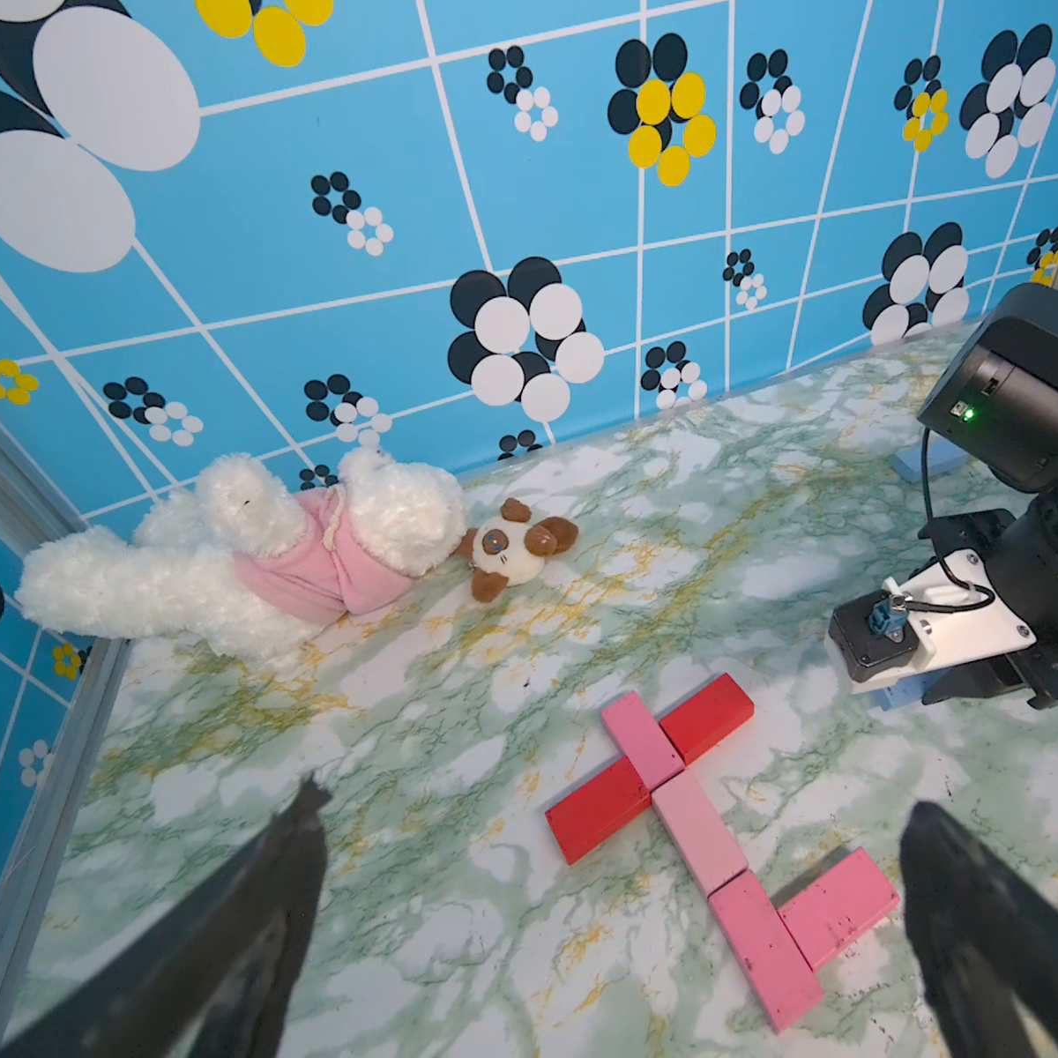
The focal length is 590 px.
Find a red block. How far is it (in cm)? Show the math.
Position in the image: (611, 799)
Endpoints: (557, 839), (640, 778)
Size in pixels = √((640 - 557)² + (839 - 778)²) = 103 px
True size ≈ 6.1 cm
Depth = focal length × true size / size in pixels = 590 × 6.1 / 103 = 34.9 cm
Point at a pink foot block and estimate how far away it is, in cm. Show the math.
Position in the image: (852, 897)
Endpoints: (795, 942), (882, 874)
Size in pixels = √((882 - 795)² + (942 - 874)²) = 110 px
True size ≈ 6.0 cm
Depth = focal length × true size / size in pixels = 590 × 6.0 / 110 = 32.2 cm
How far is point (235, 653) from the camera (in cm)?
45.1
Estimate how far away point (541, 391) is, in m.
0.663
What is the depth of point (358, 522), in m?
0.439
